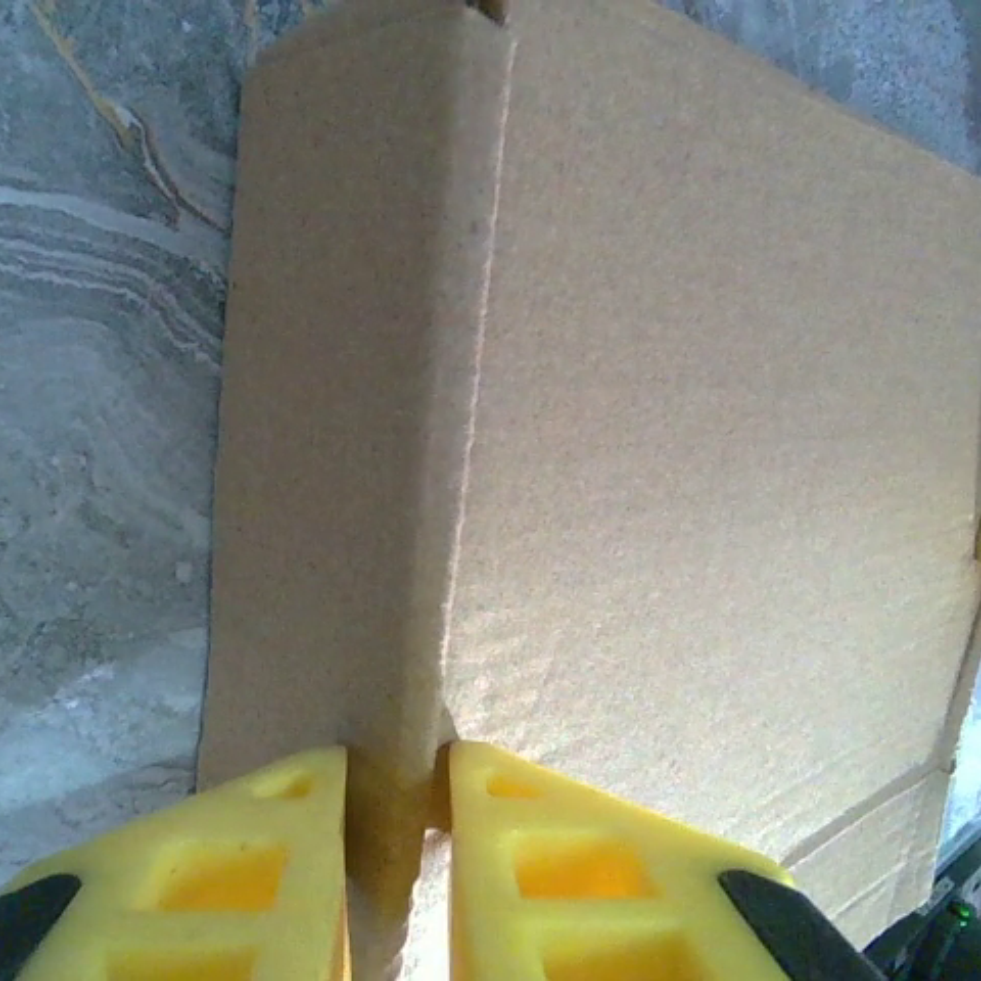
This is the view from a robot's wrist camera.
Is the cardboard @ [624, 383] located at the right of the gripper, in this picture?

Yes

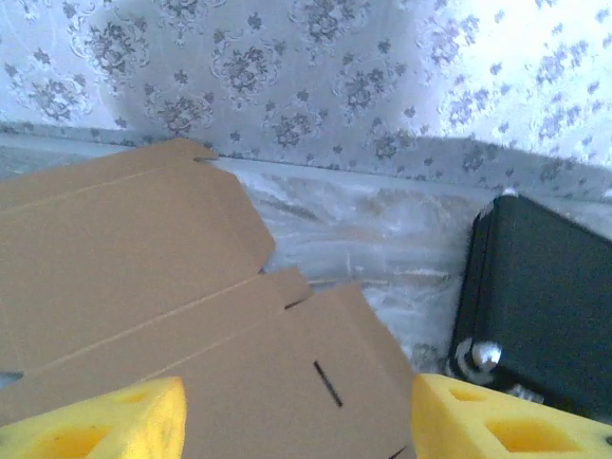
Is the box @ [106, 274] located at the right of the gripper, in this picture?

No

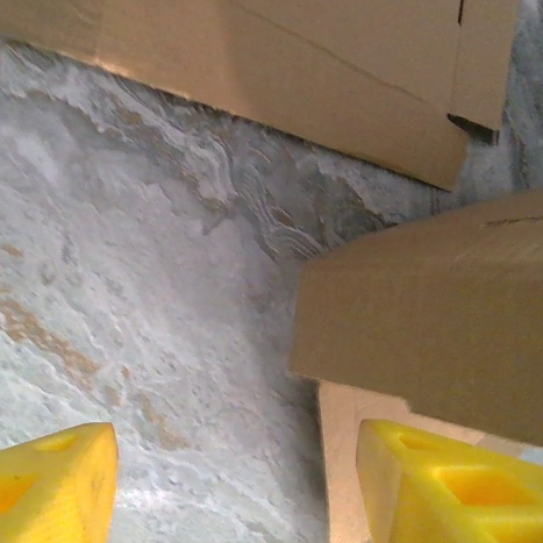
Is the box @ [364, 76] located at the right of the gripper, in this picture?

Yes

